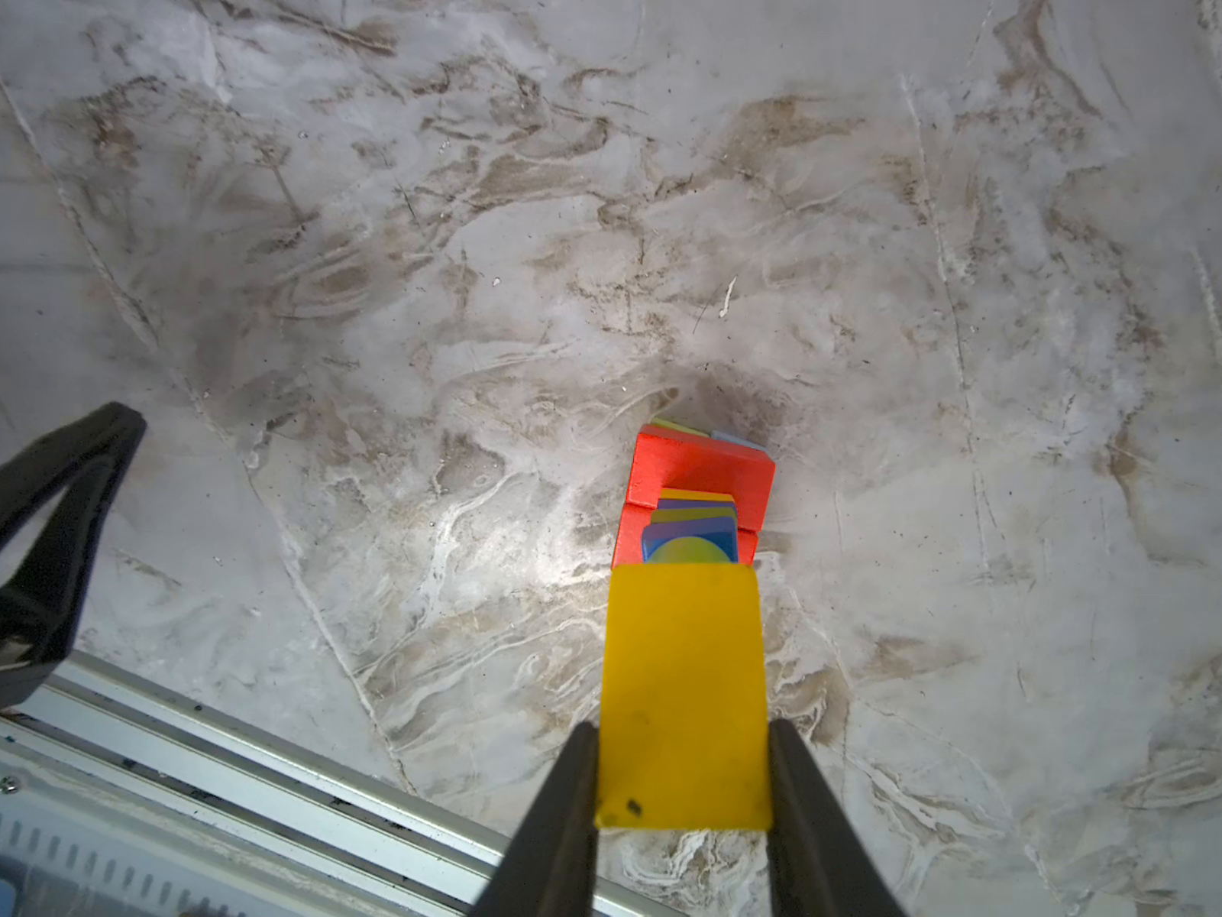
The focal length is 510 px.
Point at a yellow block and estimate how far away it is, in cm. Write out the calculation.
Position in the image: (682, 720)
Opposite edges: (602, 695), (764, 697)
Apparent size = √((764 − 602)² + (697 − 695)²) = 162 px
Physical size ≈ 2.9 cm
Distance = focal length × physical size ÷ apparent size = 510 × 2.9 ÷ 162 = 9.1 cm
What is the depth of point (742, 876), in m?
0.302
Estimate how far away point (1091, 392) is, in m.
0.255
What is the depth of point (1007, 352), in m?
0.252
